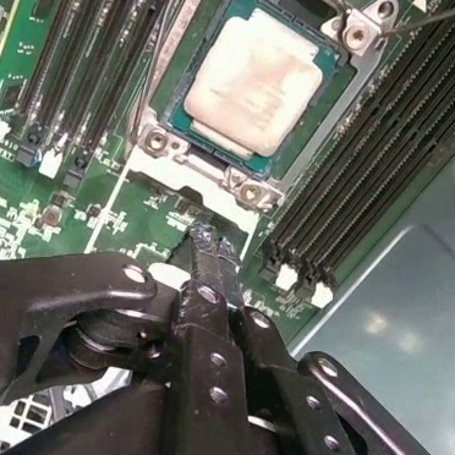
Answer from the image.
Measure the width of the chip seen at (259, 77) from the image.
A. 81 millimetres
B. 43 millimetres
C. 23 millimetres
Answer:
B.
